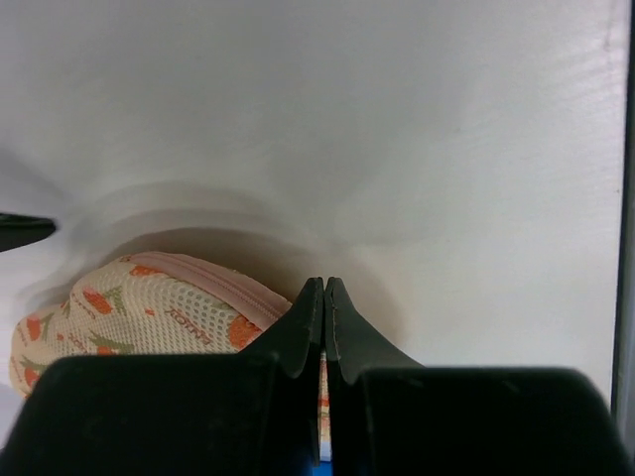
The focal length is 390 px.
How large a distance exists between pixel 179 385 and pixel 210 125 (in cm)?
10.4

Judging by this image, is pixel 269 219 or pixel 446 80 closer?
pixel 446 80

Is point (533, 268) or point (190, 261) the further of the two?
point (190, 261)

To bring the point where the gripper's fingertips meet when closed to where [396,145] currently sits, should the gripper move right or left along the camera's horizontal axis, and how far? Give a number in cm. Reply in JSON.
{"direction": "right", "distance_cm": 2.2}

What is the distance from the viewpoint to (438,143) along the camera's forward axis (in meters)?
0.111

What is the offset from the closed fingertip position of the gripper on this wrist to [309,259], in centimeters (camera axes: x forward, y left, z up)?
(1.8, 0.5, 0.7)

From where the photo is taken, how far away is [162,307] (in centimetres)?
16.3

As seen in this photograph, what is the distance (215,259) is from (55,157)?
0.076 m

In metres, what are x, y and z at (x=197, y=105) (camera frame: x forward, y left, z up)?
(0.119, 0.037, 0.038)

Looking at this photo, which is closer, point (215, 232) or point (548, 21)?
point (548, 21)

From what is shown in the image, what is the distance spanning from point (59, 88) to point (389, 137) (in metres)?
0.107

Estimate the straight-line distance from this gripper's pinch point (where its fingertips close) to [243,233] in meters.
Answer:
0.040

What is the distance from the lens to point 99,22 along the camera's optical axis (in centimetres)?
10.5

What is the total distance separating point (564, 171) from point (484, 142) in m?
0.025

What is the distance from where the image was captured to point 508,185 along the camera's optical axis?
0.383 ft

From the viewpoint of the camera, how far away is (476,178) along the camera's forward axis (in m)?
0.117

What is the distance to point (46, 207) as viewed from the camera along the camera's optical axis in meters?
0.182

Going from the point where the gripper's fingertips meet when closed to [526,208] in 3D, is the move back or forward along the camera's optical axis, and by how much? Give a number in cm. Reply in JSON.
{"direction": "back", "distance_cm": 2.7}

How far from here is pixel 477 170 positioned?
11.5 cm

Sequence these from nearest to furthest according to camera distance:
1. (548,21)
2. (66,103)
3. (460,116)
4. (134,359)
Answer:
(134,359) < (548,21) < (460,116) < (66,103)

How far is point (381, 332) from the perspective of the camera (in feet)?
0.670

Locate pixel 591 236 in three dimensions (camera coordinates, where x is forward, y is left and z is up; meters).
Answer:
(0.125, -0.089, -0.002)

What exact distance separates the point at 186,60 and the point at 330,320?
0.081 metres

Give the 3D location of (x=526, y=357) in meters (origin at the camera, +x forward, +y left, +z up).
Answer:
(0.194, -0.105, -0.064)

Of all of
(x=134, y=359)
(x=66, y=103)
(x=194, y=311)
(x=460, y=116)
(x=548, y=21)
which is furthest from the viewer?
(x=194, y=311)

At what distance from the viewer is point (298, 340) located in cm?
8.6
